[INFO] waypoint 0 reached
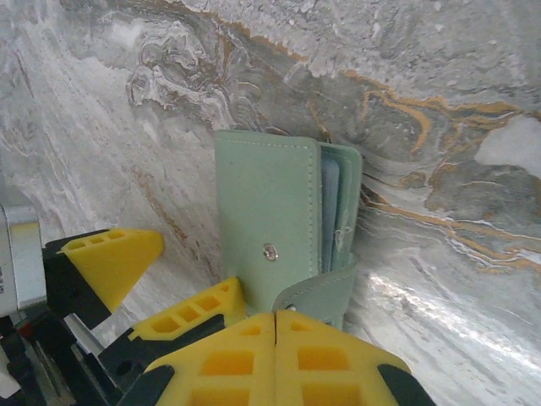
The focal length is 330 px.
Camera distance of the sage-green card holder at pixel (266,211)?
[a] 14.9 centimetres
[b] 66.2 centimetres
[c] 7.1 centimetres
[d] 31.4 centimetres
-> a
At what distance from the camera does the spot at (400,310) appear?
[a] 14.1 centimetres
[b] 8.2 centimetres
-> a
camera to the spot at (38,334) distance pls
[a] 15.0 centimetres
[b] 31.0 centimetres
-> a
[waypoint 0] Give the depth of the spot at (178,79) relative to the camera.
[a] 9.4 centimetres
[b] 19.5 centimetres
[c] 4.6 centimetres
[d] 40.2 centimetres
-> b
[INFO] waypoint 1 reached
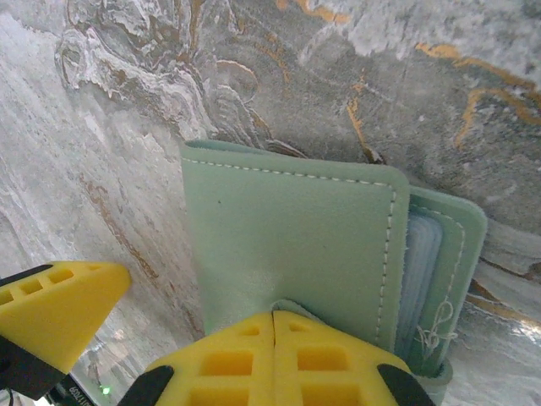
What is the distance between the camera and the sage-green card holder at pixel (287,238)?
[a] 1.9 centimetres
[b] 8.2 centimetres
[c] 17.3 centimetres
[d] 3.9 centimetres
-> b
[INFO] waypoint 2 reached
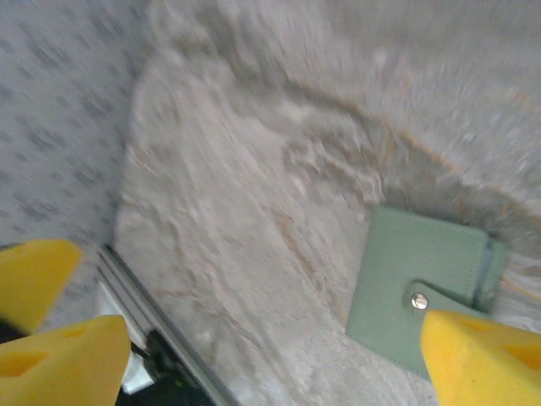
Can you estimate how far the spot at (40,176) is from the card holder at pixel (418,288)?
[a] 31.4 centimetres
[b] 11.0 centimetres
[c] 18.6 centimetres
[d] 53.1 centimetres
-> d
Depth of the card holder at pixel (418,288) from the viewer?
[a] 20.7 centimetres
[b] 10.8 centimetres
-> a
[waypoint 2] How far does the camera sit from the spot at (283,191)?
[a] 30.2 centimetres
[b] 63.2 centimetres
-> a
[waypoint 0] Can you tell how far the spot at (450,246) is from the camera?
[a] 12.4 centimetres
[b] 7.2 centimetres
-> a
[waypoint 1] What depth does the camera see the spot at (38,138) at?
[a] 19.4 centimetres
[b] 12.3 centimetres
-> a
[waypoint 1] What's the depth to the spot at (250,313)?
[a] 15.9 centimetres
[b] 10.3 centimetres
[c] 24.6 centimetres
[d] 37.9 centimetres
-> b
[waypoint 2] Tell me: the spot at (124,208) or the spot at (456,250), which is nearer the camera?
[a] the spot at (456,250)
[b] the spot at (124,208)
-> a
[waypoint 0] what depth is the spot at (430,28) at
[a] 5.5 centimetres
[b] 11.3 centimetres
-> b
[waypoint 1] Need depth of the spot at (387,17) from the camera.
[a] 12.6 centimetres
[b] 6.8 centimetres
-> b
